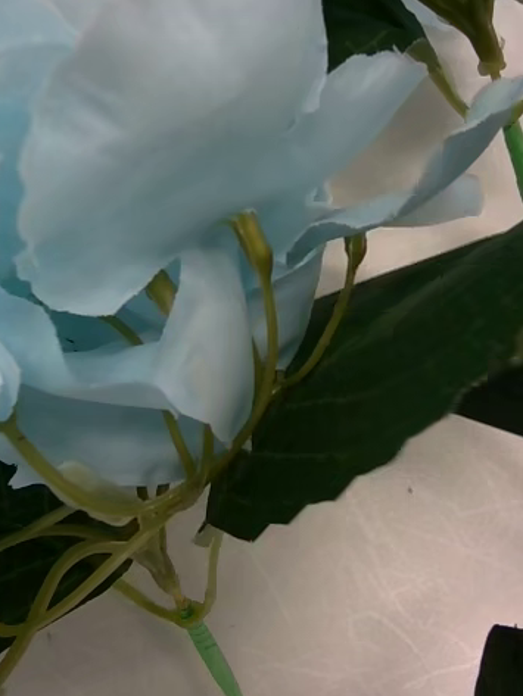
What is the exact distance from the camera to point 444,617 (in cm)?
17.4

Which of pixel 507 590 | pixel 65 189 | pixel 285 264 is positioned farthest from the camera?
pixel 507 590

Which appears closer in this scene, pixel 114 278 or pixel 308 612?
pixel 114 278

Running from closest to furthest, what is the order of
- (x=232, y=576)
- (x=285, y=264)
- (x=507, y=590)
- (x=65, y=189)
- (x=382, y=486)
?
(x=65, y=189)
(x=285, y=264)
(x=232, y=576)
(x=382, y=486)
(x=507, y=590)

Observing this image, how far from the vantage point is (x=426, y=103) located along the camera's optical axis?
16.5 cm

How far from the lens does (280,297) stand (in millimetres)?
85

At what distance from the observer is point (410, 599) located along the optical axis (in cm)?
16.7

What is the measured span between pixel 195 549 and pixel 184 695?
36mm

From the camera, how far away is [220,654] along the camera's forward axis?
5.48 inches

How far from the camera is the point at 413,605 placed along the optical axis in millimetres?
168

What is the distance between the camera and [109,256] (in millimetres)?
66

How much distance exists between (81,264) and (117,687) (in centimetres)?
10.8

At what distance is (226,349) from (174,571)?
7.7cm

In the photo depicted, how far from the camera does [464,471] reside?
0.176 meters

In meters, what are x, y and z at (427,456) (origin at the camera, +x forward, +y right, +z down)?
(0.169, 0.048, 0.032)

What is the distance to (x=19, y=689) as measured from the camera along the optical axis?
4.62 inches

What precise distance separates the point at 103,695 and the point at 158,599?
0.078 ft

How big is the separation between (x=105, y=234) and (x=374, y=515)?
0.403 feet

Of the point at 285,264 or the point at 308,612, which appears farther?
the point at 308,612

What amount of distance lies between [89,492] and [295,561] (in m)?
0.086

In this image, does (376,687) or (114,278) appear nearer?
(114,278)

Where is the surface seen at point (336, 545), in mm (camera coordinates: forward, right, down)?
(155, 20, 53)

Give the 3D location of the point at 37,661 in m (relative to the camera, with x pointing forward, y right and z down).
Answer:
(0.119, -0.048, 0.067)
